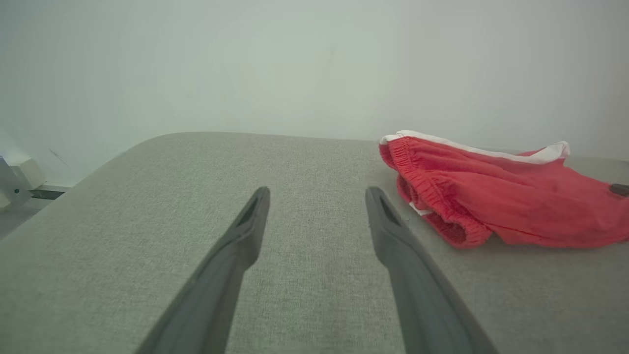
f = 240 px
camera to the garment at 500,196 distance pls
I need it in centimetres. 20.4 cm
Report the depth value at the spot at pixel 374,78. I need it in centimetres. 51.6 cm
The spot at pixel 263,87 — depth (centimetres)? 53.4 cm
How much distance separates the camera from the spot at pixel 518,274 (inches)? 7.4 in
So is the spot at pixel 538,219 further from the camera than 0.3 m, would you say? No
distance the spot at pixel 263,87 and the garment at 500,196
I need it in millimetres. 492 mm
